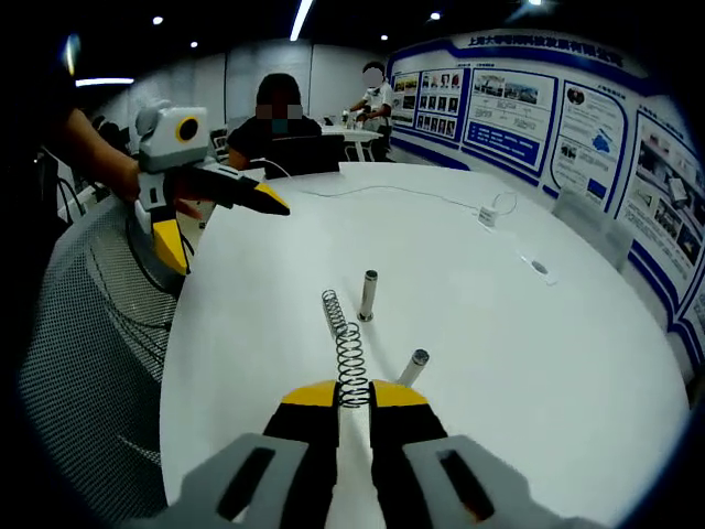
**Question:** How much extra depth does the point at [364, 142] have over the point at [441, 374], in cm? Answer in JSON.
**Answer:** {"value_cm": 201.3}

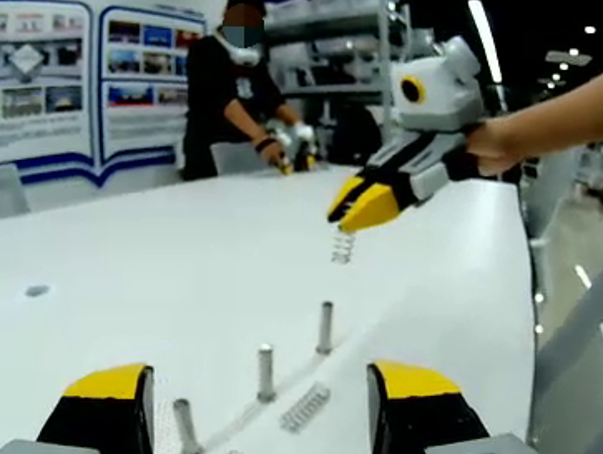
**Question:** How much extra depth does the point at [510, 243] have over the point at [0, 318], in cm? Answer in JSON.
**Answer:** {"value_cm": 34.7}

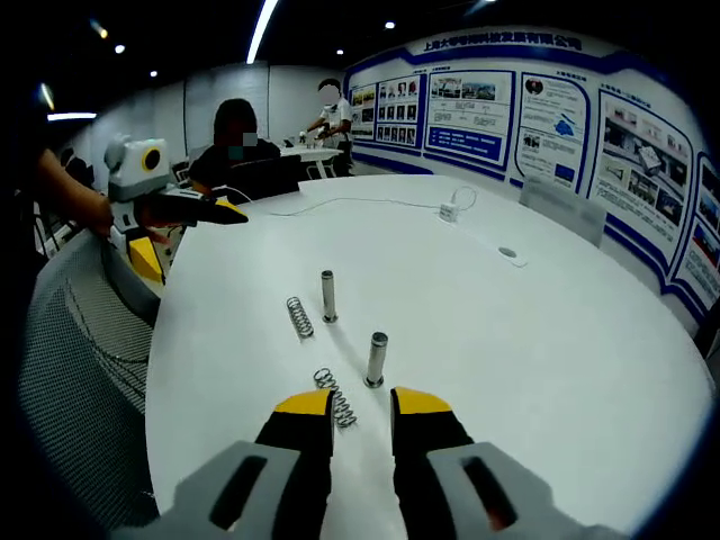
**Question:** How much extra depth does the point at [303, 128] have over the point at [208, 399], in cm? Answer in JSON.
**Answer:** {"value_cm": 370.4}

